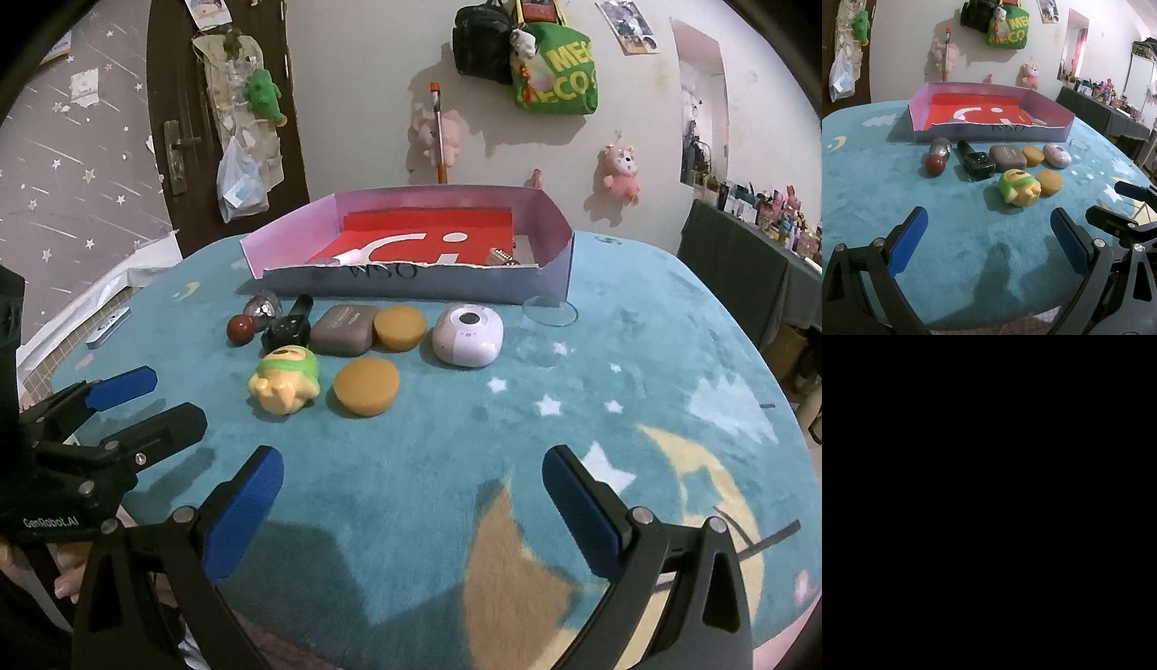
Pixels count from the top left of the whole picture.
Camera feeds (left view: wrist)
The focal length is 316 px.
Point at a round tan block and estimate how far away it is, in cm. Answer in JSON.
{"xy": [366, 387], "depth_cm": 17.3}
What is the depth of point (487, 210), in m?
0.401
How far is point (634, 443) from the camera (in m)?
0.138
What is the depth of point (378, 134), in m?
1.112
